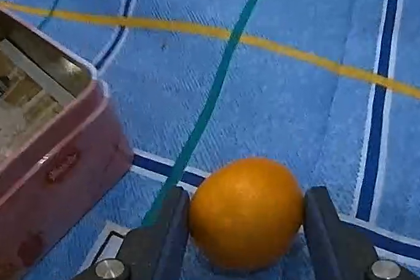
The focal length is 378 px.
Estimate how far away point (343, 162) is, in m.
0.15
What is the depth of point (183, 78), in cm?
18.7
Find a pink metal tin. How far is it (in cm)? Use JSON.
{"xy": [7, 230], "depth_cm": 10.9}
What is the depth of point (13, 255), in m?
0.11
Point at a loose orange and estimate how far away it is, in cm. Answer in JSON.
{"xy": [247, 213], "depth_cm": 10.8}
